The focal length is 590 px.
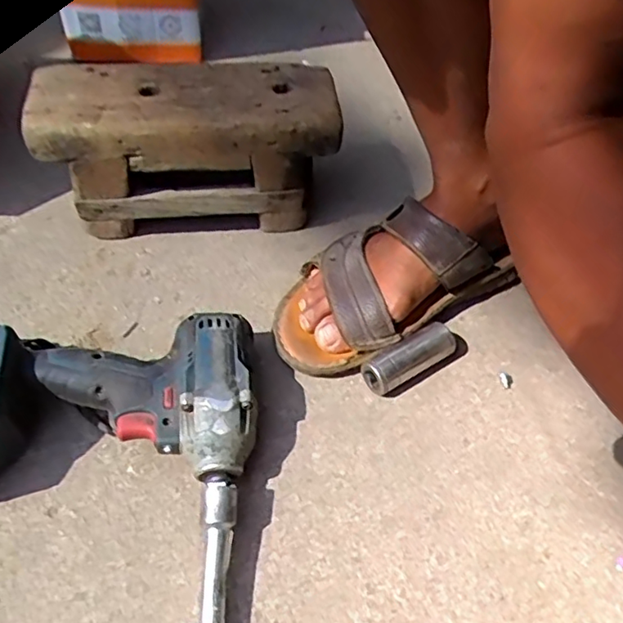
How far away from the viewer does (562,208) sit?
0.263 m

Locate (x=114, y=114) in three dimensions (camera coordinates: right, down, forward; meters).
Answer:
(-0.148, -0.148, 0.442)

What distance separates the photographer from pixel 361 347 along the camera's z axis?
47.1 centimetres

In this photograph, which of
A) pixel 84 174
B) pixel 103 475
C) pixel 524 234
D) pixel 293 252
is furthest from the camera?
pixel 293 252

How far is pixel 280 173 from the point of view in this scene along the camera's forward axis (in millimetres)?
511

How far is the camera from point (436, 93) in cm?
39.4

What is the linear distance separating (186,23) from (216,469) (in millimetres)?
441

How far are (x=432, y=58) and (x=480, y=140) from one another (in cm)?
8.4

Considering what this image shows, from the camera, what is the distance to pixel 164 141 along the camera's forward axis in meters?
0.462

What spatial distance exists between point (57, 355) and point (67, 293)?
100 mm

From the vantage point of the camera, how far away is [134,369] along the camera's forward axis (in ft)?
1.372

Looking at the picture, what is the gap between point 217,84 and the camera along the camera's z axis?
48.0 centimetres

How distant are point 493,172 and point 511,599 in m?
0.279

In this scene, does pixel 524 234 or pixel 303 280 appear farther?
pixel 303 280

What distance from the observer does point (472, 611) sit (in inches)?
15.06

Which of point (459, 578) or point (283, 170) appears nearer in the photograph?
point (459, 578)

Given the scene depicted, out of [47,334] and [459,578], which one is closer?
[459,578]

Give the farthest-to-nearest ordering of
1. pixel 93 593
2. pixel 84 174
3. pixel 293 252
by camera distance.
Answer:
pixel 293 252
pixel 84 174
pixel 93 593

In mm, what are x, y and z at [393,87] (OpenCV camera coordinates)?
(100, -272, 713)

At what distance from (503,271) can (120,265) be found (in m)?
0.341

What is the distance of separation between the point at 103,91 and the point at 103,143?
37 millimetres

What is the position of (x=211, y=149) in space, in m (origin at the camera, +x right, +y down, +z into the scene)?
(-0.080, -0.129, 0.467)

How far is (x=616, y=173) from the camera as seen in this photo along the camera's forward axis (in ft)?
0.831
